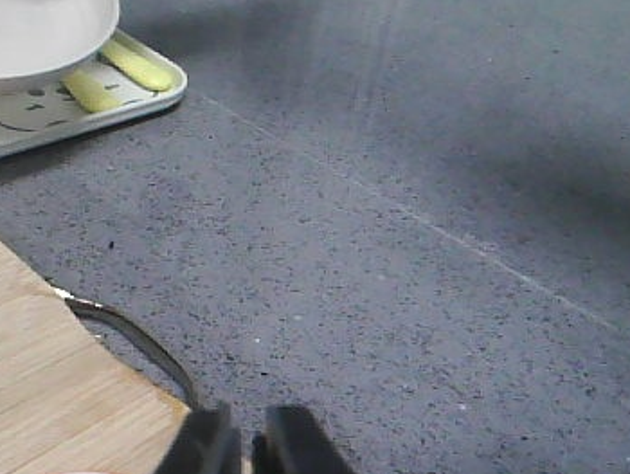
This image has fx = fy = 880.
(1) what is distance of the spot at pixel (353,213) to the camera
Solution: Depth: 49.5 centimeters.
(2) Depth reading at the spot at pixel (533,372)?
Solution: About 41.3 centimeters.
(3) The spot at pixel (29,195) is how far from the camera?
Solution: Roughly 45.4 centimeters.
